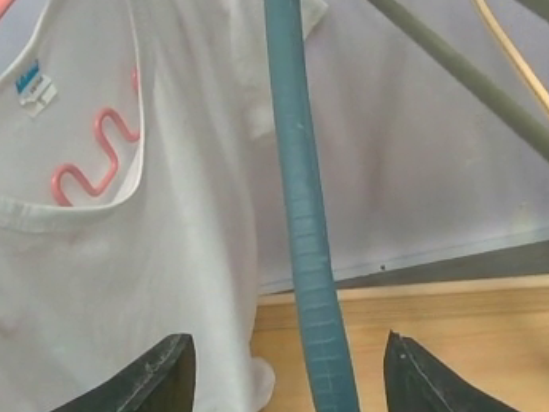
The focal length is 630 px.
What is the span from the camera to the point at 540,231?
2.497 feet

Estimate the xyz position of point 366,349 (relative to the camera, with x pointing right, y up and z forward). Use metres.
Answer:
(0.103, -0.160, 0.682)

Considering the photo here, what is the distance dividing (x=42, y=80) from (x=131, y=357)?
0.18m

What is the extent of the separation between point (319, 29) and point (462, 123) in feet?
0.61

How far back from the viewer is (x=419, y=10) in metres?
0.58

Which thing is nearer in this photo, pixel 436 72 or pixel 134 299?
pixel 134 299

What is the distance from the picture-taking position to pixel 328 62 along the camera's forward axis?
2.002 feet

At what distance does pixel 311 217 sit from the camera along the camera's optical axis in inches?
8.04

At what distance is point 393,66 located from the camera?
61.5 centimetres

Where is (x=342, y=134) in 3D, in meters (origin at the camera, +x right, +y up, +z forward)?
(0.072, 0.074, 0.665)

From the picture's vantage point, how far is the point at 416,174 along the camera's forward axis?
27.73 inches

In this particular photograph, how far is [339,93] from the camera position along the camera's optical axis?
0.63 meters

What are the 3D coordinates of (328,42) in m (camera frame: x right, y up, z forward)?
(0.051, 0.150, 0.596)

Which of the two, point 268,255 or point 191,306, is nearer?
point 191,306

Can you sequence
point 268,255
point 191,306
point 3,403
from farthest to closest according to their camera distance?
point 268,255 → point 191,306 → point 3,403

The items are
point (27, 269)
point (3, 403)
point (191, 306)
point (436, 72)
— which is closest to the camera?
point (3, 403)

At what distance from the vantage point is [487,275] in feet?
2.39

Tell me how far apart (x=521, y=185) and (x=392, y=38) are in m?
0.25

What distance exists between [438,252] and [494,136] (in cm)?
16.7

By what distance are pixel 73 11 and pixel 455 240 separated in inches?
22.04

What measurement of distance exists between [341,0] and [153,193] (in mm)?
279

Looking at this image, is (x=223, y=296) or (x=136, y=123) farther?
(x=223, y=296)

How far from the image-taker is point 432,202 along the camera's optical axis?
28.86 inches
